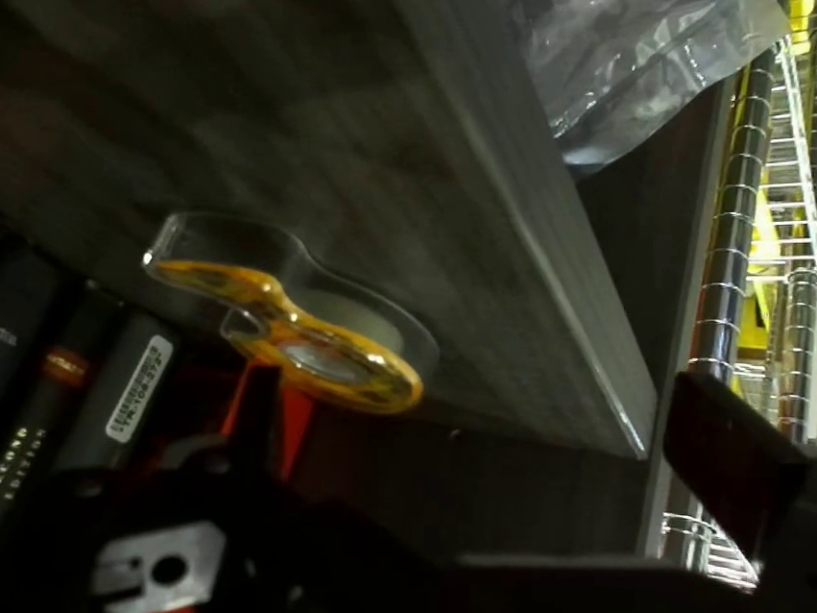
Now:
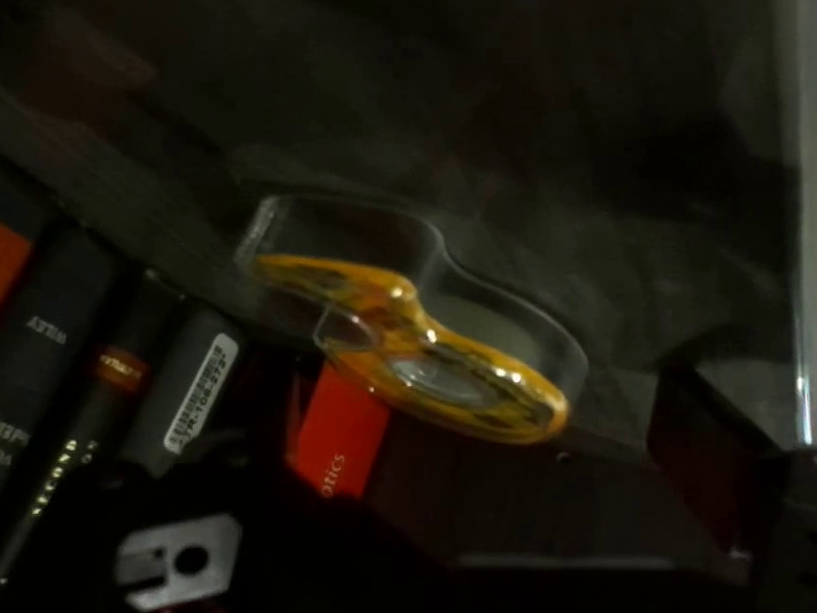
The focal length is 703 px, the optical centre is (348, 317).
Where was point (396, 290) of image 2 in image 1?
[265, 285]
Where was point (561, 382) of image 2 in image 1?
[411, 358]
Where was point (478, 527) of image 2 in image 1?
[385, 497]
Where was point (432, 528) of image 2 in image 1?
[347, 501]
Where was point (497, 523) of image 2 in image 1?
[401, 492]
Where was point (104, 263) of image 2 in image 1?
[49, 276]
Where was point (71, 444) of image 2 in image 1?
[22, 432]
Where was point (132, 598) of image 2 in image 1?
on the gripper
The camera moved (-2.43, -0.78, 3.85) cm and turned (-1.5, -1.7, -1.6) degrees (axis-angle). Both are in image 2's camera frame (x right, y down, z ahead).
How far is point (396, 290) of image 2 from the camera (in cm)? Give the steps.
In image 1: (265, 285)
Lens distortion: small
Corrected for the turn = (265, 285) rotated by (1.5, 1.7, 1.6) degrees = (287, 265)
Disparity in x = 287 - 396 = -109 px
Pixels from centre = 287 - 348 = -61 px
Depth = (focal length * move right - pixels from centre * move ahead) / disparity = (703 * (-2.43) - (-61) * 3.85) / (-109) = (-1708.29 - (-234.85)) / (-109) = -1473.44 / (-109) = 13.5 cm
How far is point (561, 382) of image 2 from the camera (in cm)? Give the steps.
In image 1: (411, 358)
Lens distortion: small
Corrected for the turn = (411, 358) rotated by (1.5, 1.7, 1.6) degrees = (431, 342)
Disparity in x = 431 - 561 = -130 px
Pixels from centre = 431 - 348 = 83 px
Depth = (focal length * move right - pixels from centre * move ahead) / disparity = (703 * (-2.43) - 83 * 3.85) / (-130) = (-1708.29 - 319.55) / (-130) = -2027.84 / (-130) = 15.6 cm
